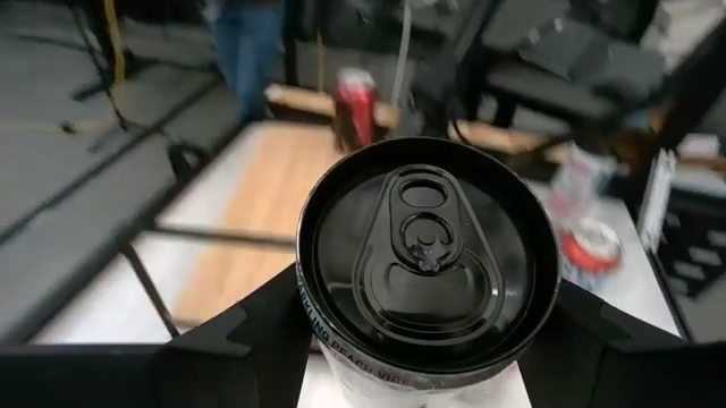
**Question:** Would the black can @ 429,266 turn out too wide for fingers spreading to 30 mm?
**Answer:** yes

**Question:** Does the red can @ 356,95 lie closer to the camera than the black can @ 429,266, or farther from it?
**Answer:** farther

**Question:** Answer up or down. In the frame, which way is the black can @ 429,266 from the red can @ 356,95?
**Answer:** down

